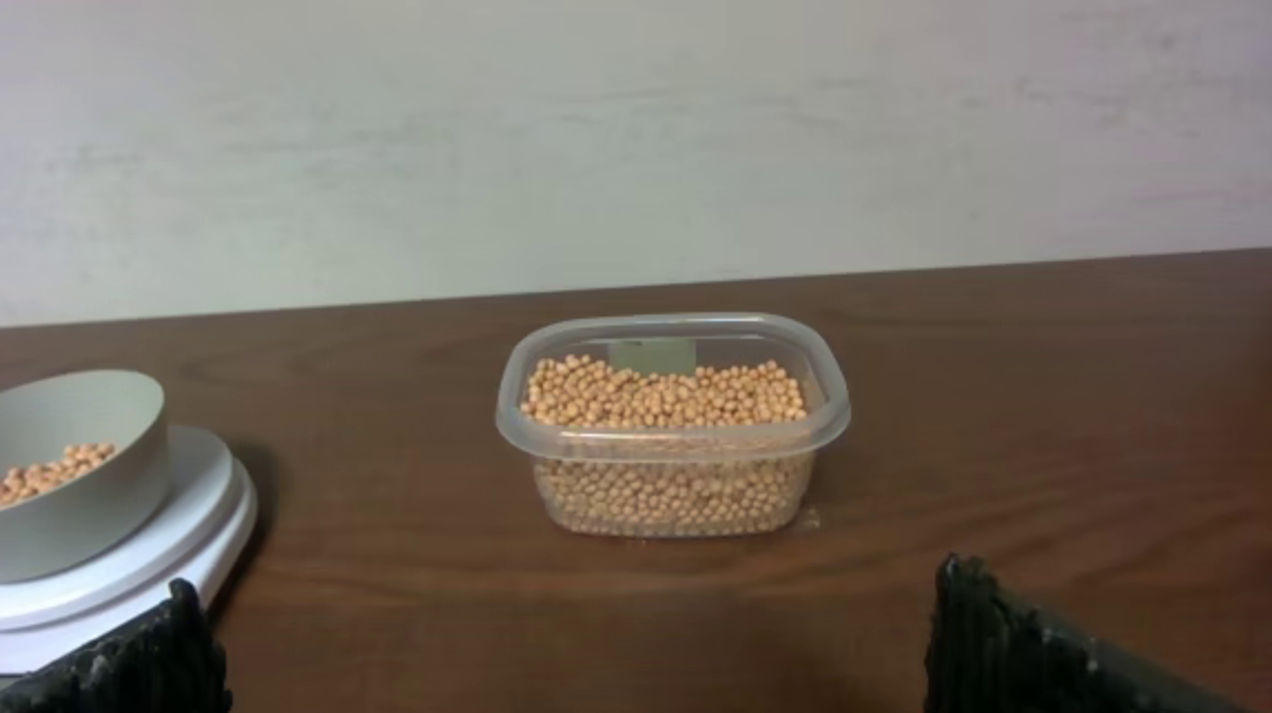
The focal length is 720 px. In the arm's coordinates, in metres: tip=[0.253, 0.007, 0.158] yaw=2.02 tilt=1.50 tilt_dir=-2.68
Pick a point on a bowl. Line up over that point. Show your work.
Bowl: at (23, 541)
Spot straight below the gripper: below the picture
Error right in the picture ≈ -0.225 m
Error up in the picture ≈ 0.154 m
Picture right, in the arm's axes = (cos(yaw), sin(yaw)) = (cos(2.02), sin(2.02)) = (-0.434, 0.901)
Picture up, in the arm's axes = (-sin(yaw), cos(yaw)) = (-0.901, -0.434)
Move = error right · picture right + error up · picture up = -0.225 · (-0.434, 0.901) + 0.154 · (-0.901, -0.434) = (-0.041, -0.270) m
Target = tip + move = (0.253, 0.007) + (-0.041, -0.270) = (0.212, -0.263) m
Length of the move = √((-0.041)² + (-0.270)²) = 0.273 m
Lined up already (within 0.02 m)? 0.273 ≥ 0.02, so no
